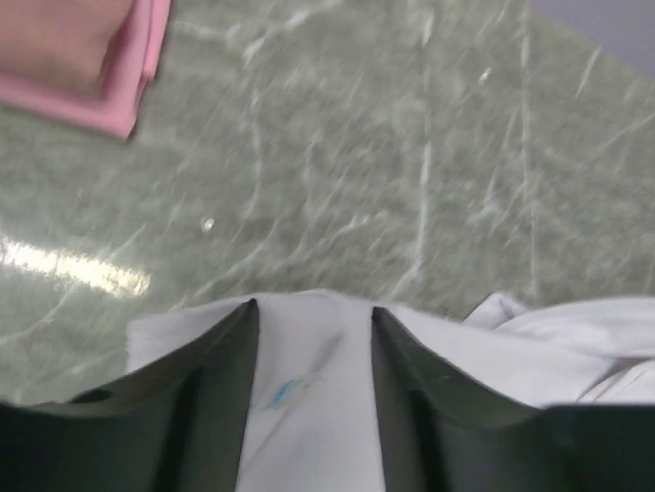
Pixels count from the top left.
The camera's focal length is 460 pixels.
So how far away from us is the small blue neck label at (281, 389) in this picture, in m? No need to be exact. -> approximately 0.26 meters
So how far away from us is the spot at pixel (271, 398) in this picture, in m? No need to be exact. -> approximately 0.26 meters
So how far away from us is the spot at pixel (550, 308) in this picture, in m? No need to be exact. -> approximately 0.33 meters
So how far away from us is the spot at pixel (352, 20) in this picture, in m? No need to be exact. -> approximately 0.33 meters
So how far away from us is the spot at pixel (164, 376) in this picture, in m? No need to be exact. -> approximately 0.09 meters
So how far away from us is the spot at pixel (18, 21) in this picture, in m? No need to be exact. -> approximately 0.21 meters
